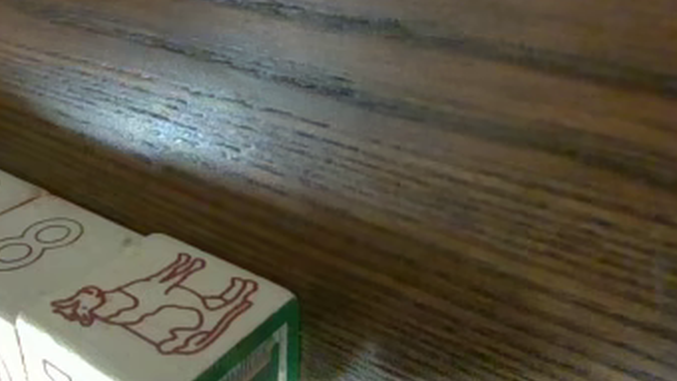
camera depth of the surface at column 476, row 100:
2.8 in.
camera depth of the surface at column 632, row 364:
2.9 in.
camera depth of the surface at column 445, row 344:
3.4 in.
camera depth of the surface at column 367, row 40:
3.0 in.
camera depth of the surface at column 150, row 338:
3.5 in.
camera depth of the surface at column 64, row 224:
4.6 in.
